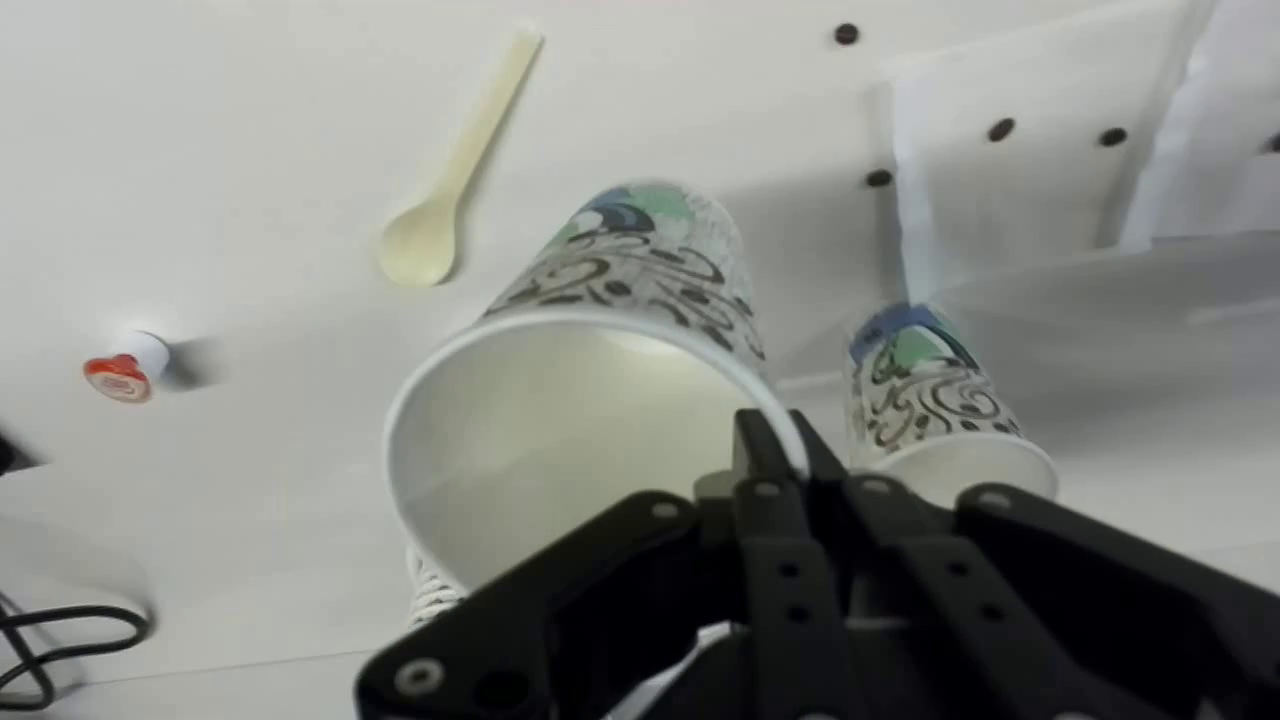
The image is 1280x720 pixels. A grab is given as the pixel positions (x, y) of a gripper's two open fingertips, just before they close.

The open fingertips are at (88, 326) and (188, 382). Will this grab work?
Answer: Yes

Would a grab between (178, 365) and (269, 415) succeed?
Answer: No

